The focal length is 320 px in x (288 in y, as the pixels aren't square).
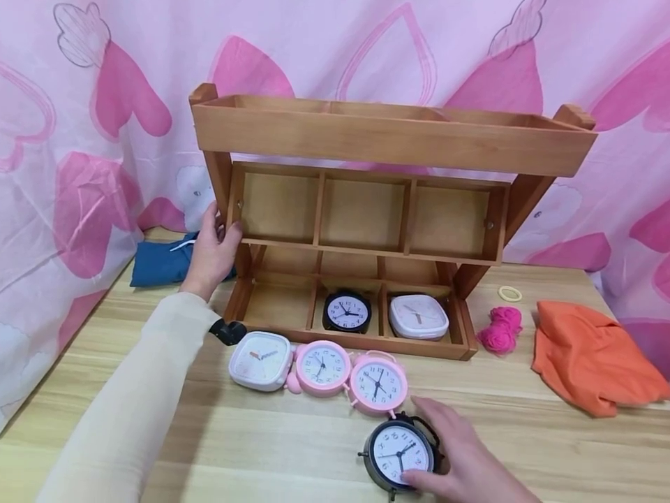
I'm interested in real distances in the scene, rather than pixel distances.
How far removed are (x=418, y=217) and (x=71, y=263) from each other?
0.572 meters

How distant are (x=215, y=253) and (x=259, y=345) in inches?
7.65

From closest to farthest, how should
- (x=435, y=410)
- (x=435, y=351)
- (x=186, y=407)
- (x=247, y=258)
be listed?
(x=435, y=410) → (x=186, y=407) → (x=435, y=351) → (x=247, y=258)

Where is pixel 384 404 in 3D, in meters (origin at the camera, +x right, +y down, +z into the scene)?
(0.072, 0.249, 0.482)

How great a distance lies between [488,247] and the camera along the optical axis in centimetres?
50.7

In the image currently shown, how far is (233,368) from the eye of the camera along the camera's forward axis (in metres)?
0.499

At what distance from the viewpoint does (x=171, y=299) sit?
1.235 feet

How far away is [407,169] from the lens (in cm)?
60.4

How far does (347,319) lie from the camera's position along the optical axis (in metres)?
0.578

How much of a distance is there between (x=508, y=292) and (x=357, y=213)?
0.395m

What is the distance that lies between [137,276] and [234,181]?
310 mm

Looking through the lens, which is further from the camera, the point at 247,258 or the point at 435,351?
the point at 247,258

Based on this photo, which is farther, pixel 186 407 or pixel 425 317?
pixel 425 317

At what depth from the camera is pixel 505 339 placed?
1.882 feet

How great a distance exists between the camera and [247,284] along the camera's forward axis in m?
0.606

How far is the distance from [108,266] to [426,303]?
1.978 ft

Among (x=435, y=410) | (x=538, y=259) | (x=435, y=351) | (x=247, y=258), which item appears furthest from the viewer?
(x=538, y=259)

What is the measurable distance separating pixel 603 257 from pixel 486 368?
414mm

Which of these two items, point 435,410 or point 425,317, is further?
point 425,317

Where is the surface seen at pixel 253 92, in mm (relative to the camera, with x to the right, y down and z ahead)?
(-128, -278, 503)

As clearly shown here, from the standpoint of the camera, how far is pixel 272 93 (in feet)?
1.655

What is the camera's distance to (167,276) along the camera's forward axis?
0.618m

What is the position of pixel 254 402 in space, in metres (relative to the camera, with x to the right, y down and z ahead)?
(-0.123, 0.256, 0.489)
